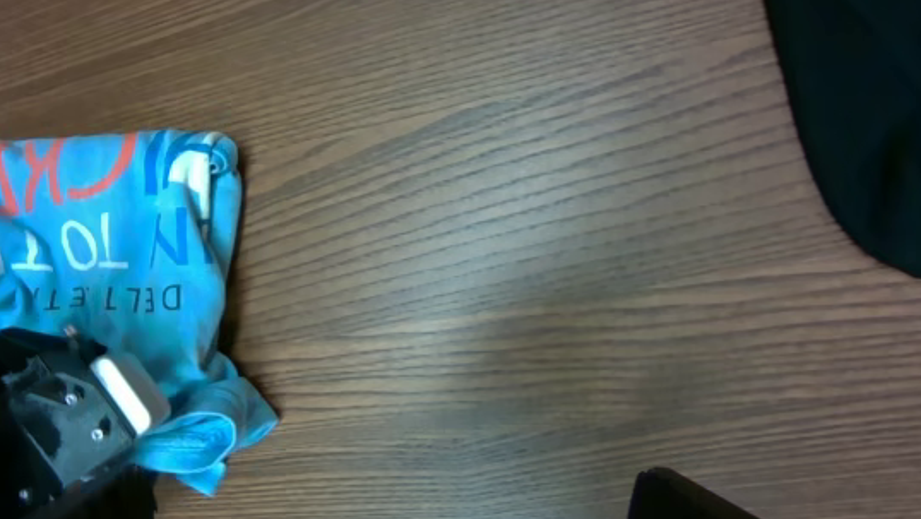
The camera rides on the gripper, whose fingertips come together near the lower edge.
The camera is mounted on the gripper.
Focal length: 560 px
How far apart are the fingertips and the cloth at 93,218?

31.3 cm.

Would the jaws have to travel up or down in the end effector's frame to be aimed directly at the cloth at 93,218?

Down.

